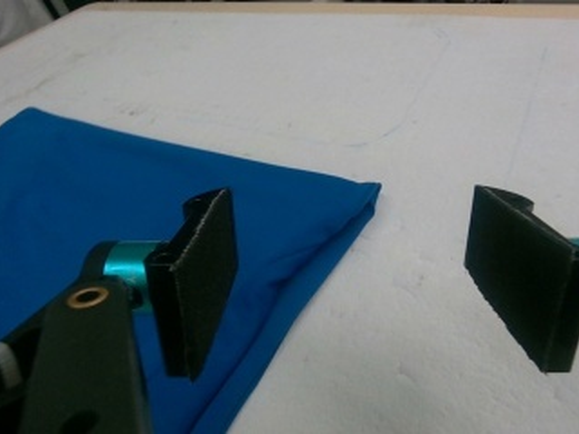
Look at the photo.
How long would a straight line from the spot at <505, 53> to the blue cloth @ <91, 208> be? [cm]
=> Approximately 31.3 cm.
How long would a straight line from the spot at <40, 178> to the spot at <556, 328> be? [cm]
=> Approximately 33.2 cm.
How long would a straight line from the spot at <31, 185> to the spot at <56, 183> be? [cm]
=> Approximately 2.1 cm.
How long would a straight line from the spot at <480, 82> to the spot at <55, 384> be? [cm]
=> Approximately 29.2 cm.
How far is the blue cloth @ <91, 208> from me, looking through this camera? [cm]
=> Approximately 25.9 cm.
